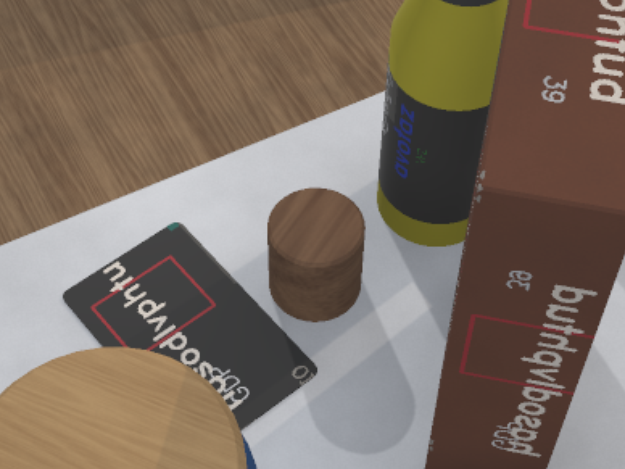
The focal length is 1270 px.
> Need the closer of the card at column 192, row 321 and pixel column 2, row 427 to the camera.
Pixel column 2, row 427
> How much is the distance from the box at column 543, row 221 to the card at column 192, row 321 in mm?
202 mm
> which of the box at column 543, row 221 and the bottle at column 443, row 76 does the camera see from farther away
The bottle
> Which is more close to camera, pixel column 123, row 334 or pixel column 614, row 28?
Pixel column 614, row 28
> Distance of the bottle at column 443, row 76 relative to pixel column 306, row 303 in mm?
99 mm
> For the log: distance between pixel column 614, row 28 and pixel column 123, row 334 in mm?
223 mm
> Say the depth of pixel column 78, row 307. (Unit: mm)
467 mm
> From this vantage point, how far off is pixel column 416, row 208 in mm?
468 mm
